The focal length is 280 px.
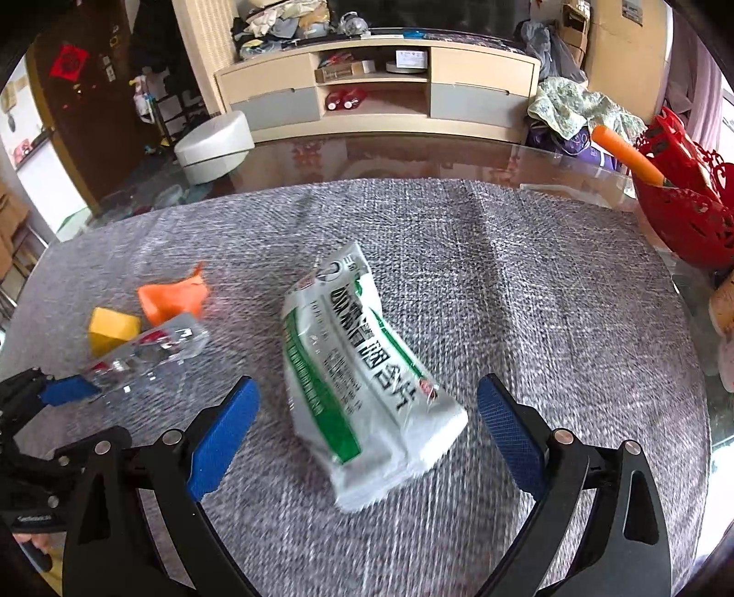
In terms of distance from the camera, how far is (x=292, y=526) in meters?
0.094

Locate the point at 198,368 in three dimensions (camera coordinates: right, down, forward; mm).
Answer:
(-99, 39, 141)

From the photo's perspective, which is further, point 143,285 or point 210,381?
point 143,285

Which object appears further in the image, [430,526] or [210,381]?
[210,381]

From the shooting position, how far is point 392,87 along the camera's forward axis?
3.878 ft

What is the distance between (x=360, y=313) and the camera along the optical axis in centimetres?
12.3

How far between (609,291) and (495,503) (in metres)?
0.161

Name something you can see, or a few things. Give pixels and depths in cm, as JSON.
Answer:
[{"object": "white-and-green packet", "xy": [367, 372], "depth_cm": 11.0}, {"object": "tray", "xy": [147, 354], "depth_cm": 13.0}]

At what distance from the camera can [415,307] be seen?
153 millimetres

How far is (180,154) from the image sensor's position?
2.700 ft

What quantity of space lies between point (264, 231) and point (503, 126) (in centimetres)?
131.4

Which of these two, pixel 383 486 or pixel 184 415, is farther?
pixel 184 415

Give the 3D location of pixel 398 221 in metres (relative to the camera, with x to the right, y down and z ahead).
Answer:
(0.022, -0.057, 0.194)

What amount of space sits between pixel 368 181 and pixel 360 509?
0.229 meters

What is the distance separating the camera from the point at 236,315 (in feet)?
0.524

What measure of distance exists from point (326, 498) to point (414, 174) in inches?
9.68

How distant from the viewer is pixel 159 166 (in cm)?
134.8

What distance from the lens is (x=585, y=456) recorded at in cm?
5.2
